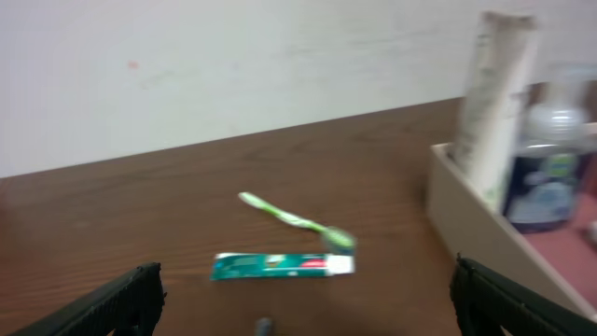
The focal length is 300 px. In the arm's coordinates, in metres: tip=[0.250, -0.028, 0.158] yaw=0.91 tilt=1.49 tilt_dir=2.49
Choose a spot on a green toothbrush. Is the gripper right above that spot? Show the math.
Green toothbrush: pixel (340, 242)
Where the gripper would land: below the picture
Offset right in the picture ~ 0.027 m
Offset up in the picture ~ 0.164 m
Picture right, in the arm's axes = (cos(yaw), sin(yaw)) = (cos(0.91), sin(0.91)) = (0.614, 0.790)
Picture up, in the arm's axes = (-sin(yaw), cos(yaw)) = (-0.790, 0.614)
Move = offset right * picture right + offset up * picture up = 0.027 * (0.614, 0.790) + 0.164 * (-0.790, 0.614) = (-0.113, 0.122) m
Target = tip + move = (0.250, -0.028) + (-0.113, 0.122) = (0.137, 0.094) m
Distance to move = sqrt((-0.113)**2 + 0.122**2) = 0.166 m
Lined up (within 0.02 m)? 0.166 >= 0.02, so no
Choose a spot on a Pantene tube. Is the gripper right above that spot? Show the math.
Pantene tube: pixel (506, 40)
Where the gripper would land: below the picture
Offset right in the picture ~ 0.152 m
Offset up in the picture ~ 0.168 m
Picture right, in the arm's axes = (cos(yaw), sin(yaw)) = (cos(0.91), sin(0.91)) = (0.614, 0.790)
Picture up, in the arm's axes = (-sin(yaw), cos(yaw)) = (-0.790, 0.614)
Move = offset right * picture right + offset up * picture up = 0.152 * (0.614, 0.790) + 0.168 * (-0.790, 0.614) = (-0.039, 0.223) m
Target = tip + move = (0.250, -0.028) + (-0.039, 0.223) = (0.211, 0.195) m
Distance to move = sqrt((-0.039)**2 + 0.223**2) = 0.226 m
Lined up (within 0.02 m)? 0.226 >= 0.02, so no
